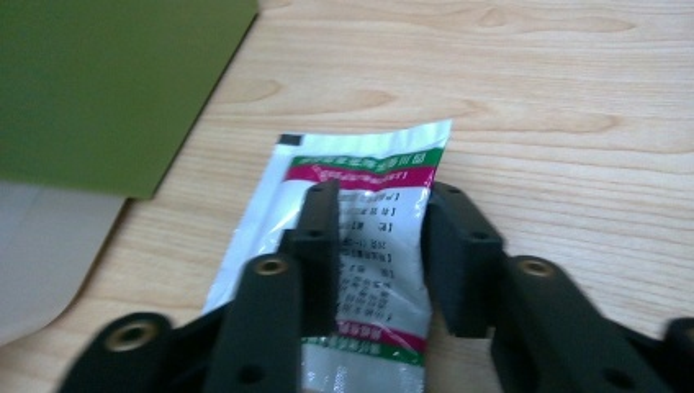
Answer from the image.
Need depth of the lid near x=105, y=81 from the camera.
(A) 35.8 cm (B) 10.7 cm (C) 65.5 cm (D) 19.6 cm
(B)
Which sits closer to the camera, the spot at pixel x=157, y=292 or the spot at pixel x=653, y=76, in this frame?
(A) the spot at pixel x=157, y=292 (B) the spot at pixel x=653, y=76
(A)
In this picture, how far from the camera is the spot at pixel x=645, y=277?
(A) 21.6 cm (B) 10.2 cm
(B)
Tell me the distance between the camera and the spot at pixel x=38, y=377.
(A) 10.6 cm (B) 22.4 cm (C) 7.3 cm (D) 15.4 cm
(A)
How far does the camera sit from the spot at pixel x=593, y=140?
(A) 19.9 cm (B) 8.2 cm (C) 12.8 cm (D) 5.3 cm
(C)
